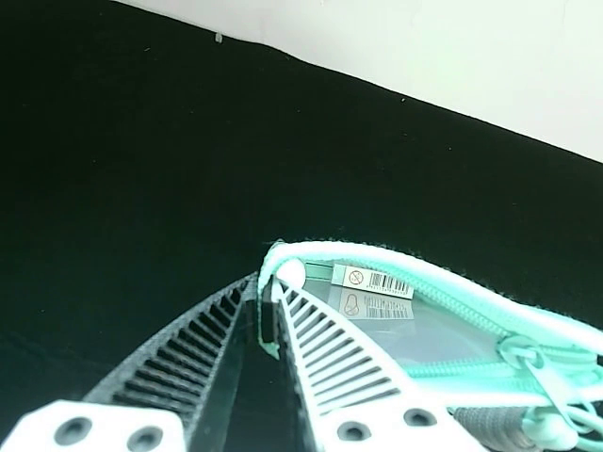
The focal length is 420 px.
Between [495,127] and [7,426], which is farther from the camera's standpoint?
[495,127]

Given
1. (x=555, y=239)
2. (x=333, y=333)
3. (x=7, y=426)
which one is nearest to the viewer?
(x=333, y=333)

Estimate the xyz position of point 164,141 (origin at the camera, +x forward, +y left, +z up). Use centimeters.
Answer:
(29.4, 9.4, 5.8)

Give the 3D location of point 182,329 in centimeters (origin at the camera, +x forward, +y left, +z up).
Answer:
(11.4, 3.2, -2.7)

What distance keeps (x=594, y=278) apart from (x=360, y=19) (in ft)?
0.86

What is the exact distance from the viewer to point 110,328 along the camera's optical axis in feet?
0.87

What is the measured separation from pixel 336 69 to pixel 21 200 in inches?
9.11

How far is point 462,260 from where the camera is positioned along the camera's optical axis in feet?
1.00

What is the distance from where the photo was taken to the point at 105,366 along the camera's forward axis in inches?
10.18

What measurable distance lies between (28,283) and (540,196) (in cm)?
36.3

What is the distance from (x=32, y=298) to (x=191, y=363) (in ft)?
0.70

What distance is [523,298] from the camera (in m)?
0.30

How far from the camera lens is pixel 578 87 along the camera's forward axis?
336mm

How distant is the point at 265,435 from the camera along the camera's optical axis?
261 mm

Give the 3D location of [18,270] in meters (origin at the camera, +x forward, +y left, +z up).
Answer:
(0.263, 0.174, -0.028)

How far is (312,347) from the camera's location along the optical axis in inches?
4.17

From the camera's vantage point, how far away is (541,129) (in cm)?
33.4

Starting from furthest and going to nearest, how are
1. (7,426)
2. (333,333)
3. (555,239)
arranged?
(555,239) > (7,426) > (333,333)

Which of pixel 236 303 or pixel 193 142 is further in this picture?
pixel 193 142

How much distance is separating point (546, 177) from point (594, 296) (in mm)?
95

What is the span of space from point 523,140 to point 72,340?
35.1 centimetres

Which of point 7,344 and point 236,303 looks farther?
point 7,344

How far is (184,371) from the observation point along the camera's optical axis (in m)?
0.10
